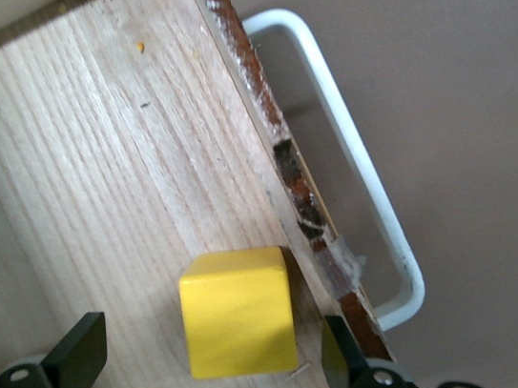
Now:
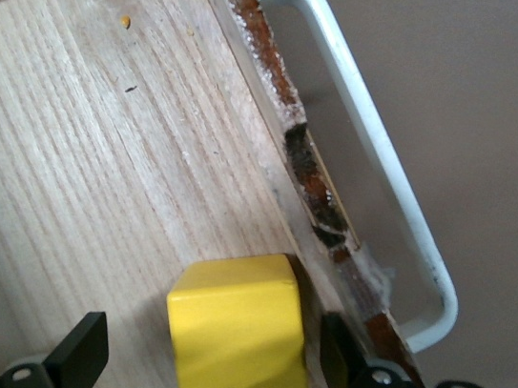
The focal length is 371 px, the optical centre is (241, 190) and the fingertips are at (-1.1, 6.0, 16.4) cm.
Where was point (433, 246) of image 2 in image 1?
[403, 238]
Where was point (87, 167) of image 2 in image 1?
[108, 172]
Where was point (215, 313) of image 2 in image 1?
[218, 295]
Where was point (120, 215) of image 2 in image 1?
[137, 214]
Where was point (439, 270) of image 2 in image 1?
[408, 258]
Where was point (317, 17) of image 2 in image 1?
[304, 49]
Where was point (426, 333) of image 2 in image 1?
[398, 312]
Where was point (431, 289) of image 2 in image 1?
[402, 275]
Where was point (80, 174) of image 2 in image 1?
[102, 179]
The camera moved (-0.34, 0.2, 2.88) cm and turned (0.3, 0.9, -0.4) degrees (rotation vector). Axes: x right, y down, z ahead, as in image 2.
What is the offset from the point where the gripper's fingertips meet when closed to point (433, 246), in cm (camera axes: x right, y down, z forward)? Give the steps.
Same point in image 1: (403, 238)
Lens distortion: small
Corrected for the turn = (403, 238) rotated by (-0.3, -0.9, 0.4) degrees = (396, 241)
Parallax in x = 396 - 433 = -37 px
Pixels from centre = 396 - 241 = 155 px
Depth = (focal length · move right - pixels from centre · move ahead) / parallax = (371 · (-0.34) - 155 · 2.88) / (-37) = (-126.14 - 446.4) / (-37) = -572.54 / (-37) = 15.5 cm
Right of the camera = (x - centre x) · depth / focal length = (433 - 241) · 15.5 / 371 = 8.0 cm
Down from the camera = (y - centre y) · depth / focal length = (246 - 190) · 15.5 / 371 = 2.3 cm
Offset = (right, down, depth) - fingertips = (8.0, 2.3, 15.5) - (-1.1, 6.0, 16.4) = (9.1, -3.7, -0.9) cm
Would the fingertips close on that exact spot? no
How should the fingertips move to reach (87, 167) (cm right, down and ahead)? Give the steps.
Same point in image 1: (108, 172)
Lens distortion: small
Corrected for the turn = (108, 172) rotated by (-0.3, -0.9, 0.4) degrees = (102, 173)
Parallax in x = 102 - 87 = 15 px
Pixels from centre = 102 - 241 = -139 px
Depth = (focal length · move right - pixels from centre · move ahead) / parallax = (371 · (-0.34) - (-139) · 2.88) / 15 = (-126.14 - (-400.32)) / 15 = 274.18 / 15 = 18.3 cm
Right of the camera = (x - centre x) · depth / focal length = (87 - 241) · 18.3 / 371 = -7.6 cm
Down from the camera = (y - centre y) · depth / focal length = (167 - 190) · 18.3 / 371 = -1.1 cm
Offset = (right, down, depth) - fingertips = (-7.6, -1.1, 18.3) - (-1.1, 6.0, 16.4) = (-6.5, -7.1, 1.9) cm
Would the fingertips close on that exact spot? no
